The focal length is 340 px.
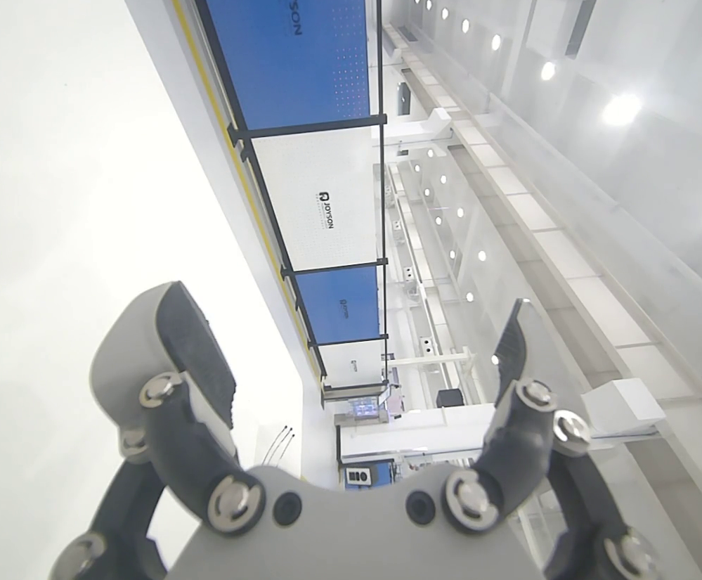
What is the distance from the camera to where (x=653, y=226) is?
2641 mm

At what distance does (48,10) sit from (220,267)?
31.2 centimetres

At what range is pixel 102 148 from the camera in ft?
0.898

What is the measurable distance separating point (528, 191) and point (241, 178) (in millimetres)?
3525

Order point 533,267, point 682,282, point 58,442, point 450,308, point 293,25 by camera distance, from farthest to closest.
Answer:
point 450,308 → point 533,267 → point 682,282 → point 293,25 → point 58,442

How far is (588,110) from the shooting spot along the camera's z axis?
2.974 meters

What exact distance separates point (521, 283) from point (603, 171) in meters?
1.720

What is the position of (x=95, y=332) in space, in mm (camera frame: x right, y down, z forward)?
(-202, 33, 254)

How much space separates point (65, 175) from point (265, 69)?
5.623 feet

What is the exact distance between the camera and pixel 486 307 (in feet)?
16.313

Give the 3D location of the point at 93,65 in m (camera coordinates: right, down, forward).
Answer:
(-0.222, -0.194, 0.269)

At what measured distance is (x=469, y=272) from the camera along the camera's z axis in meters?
5.376

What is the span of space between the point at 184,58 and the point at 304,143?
71.5 cm

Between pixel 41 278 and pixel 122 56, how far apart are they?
23.9 centimetres

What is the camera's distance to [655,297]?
2.756 meters

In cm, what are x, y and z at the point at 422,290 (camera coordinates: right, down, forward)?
(136.8, 1.6, 597.6)

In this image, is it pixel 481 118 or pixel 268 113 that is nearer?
pixel 268 113

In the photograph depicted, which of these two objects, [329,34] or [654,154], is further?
[654,154]

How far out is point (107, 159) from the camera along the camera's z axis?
27.9 centimetres

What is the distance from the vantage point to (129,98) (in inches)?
12.28

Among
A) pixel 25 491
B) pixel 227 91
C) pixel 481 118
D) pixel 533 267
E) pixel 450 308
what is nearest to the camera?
pixel 25 491

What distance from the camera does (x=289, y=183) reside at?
2.144m
